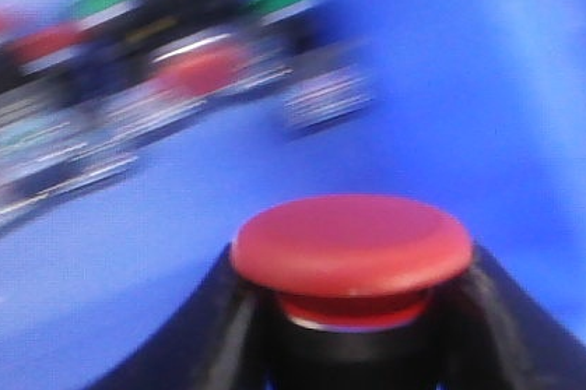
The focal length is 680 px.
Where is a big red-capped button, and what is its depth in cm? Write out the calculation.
Pixel: (351, 262)
Opposite edges: (231, 261), (470, 261)
Apparent size = 470 - 231 = 239 px
Actual size ~ 3.8 cm
Distance = focal length * actual size / apparent size = 680 * 3.8 / 239 = 10.8 cm
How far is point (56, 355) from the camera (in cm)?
32.3
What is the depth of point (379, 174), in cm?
35.4
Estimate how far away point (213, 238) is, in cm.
35.7
